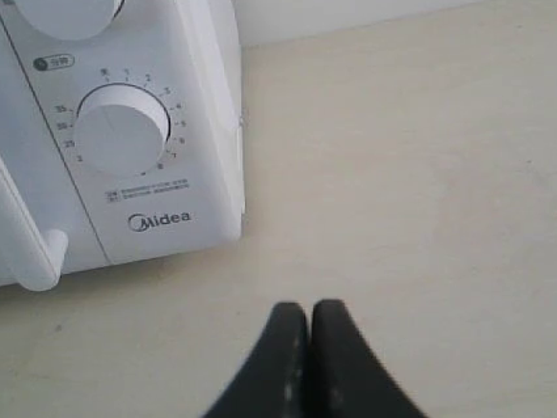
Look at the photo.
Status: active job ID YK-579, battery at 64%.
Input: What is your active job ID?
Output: My active job ID is YK-579.
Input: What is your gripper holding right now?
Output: Nothing.
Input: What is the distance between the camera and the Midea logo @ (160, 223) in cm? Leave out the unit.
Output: 37.8
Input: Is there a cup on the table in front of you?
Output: No, there is no cup on the table in view.
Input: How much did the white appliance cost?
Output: Can't tell from the photo.
